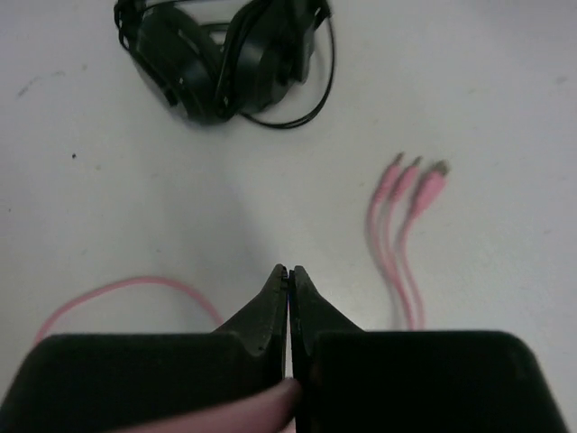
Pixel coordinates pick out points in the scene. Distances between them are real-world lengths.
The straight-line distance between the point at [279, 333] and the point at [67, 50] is 34.1 centimeters.
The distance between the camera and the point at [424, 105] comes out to 30.1 centimeters.
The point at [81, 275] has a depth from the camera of 26.6 centimeters.
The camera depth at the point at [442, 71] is 30.8 centimeters.
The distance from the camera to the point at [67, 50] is 30.3 centimeters.
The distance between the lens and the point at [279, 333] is 8.2 centimeters.
